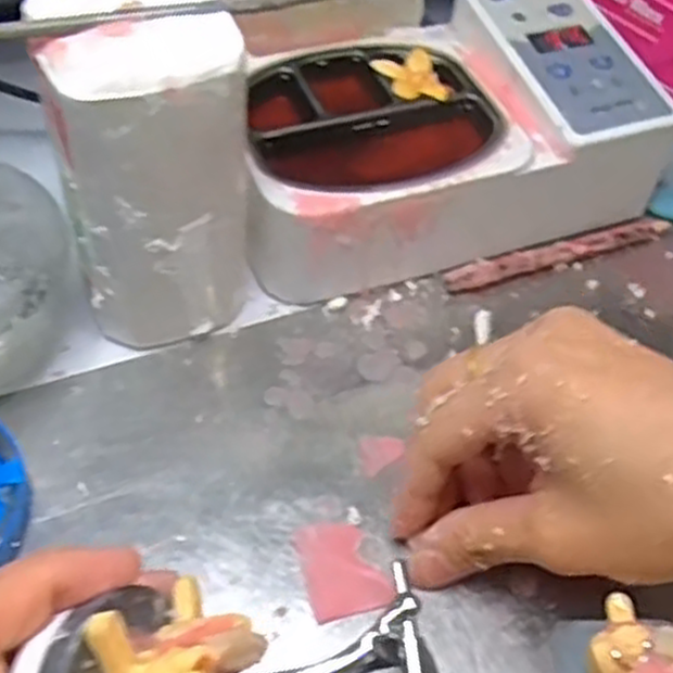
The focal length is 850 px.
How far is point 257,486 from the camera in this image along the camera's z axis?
0.990 ft

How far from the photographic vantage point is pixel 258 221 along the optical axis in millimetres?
336

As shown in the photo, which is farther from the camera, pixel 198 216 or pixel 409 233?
pixel 409 233

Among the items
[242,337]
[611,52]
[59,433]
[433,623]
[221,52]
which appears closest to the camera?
[221,52]

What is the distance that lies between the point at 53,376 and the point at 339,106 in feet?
0.548

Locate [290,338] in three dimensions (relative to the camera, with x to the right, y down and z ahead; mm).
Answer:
(-19, 1, 347)

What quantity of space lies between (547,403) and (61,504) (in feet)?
0.549

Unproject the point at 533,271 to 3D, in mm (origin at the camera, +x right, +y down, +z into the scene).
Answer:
(87, -29, 376)

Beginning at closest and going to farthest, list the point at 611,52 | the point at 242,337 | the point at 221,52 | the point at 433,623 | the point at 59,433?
the point at 221,52, the point at 433,623, the point at 59,433, the point at 242,337, the point at 611,52

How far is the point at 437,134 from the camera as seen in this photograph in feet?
1.211

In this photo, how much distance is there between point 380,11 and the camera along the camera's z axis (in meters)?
0.412

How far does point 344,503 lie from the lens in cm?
30.1

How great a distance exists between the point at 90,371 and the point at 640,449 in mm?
206

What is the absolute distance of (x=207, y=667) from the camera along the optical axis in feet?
0.565

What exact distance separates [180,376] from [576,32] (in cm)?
23.6

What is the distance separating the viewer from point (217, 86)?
0.255m

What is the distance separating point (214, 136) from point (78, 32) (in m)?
0.050

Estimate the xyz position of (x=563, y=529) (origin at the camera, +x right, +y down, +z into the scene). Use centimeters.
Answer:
(6.4, 5.4, 23.8)

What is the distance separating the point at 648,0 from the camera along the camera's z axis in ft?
1.373

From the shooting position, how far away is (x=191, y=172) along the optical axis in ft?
0.906

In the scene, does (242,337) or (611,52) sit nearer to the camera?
(242,337)

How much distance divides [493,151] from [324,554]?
0.176 meters
